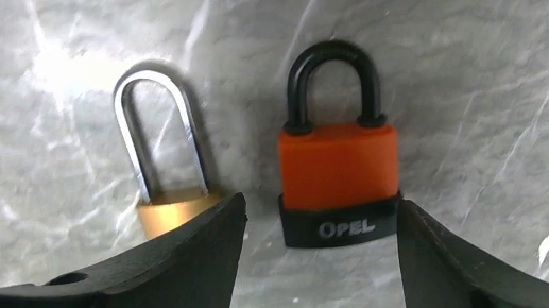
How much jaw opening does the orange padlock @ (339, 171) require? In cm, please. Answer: 4.2 cm
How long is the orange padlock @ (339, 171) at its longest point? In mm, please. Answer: 73 mm
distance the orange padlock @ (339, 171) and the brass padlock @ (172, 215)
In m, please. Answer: 0.062 m
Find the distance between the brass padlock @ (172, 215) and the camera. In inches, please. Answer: 5.9 in
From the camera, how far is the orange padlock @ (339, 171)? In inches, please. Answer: 5.7 in
